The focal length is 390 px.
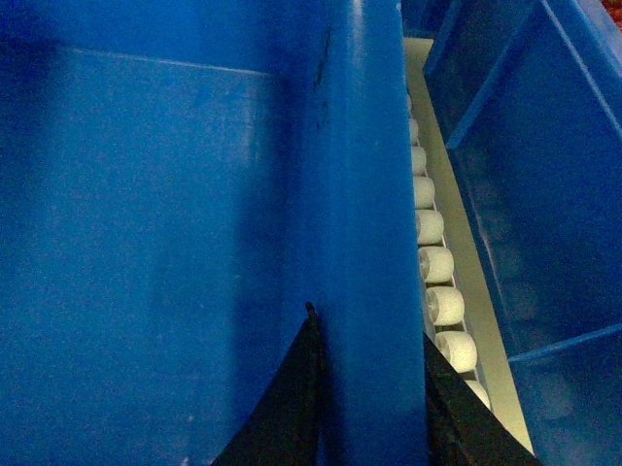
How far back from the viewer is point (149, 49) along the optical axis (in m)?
0.260

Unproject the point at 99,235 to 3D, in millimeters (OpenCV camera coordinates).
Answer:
(-127, -4, 227)

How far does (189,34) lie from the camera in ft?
0.822

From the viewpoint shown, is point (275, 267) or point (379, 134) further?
point (275, 267)

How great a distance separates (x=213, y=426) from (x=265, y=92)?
216 millimetres

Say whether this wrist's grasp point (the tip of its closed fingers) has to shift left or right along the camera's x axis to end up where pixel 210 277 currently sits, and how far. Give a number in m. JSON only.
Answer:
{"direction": "left", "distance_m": 0.071}

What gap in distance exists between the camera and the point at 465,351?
0.265m

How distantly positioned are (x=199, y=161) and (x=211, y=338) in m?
0.109

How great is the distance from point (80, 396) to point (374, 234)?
204mm

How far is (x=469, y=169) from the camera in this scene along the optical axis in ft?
1.120

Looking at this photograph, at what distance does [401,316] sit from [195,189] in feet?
0.645

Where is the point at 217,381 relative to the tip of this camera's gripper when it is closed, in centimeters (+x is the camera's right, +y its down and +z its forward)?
(-6.4, 5.4, 11.3)

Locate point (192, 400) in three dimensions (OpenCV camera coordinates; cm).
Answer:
(-6.7, 8.5, 20.8)

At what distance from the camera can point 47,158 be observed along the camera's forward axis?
240 mm

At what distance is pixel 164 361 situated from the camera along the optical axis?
214mm

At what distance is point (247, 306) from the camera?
0.227 meters

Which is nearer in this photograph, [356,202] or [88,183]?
[356,202]

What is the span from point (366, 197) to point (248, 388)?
17.5 centimetres

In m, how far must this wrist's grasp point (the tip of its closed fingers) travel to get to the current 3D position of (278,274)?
0.143

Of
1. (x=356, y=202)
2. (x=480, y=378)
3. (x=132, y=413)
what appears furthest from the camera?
(x=480, y=378)

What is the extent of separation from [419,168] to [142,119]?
22.4 cm

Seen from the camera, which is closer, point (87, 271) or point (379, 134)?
point (379, 134)

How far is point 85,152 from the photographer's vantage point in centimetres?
24.3

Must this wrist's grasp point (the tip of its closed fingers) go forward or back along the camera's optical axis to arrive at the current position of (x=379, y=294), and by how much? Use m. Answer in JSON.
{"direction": "back", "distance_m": 0.029}

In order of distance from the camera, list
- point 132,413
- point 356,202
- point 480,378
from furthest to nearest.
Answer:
point 480,378 > point 132,413 > point 356,202

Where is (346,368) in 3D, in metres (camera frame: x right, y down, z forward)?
(0.005, 0.024, 0.073)

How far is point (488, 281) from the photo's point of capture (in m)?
0.311
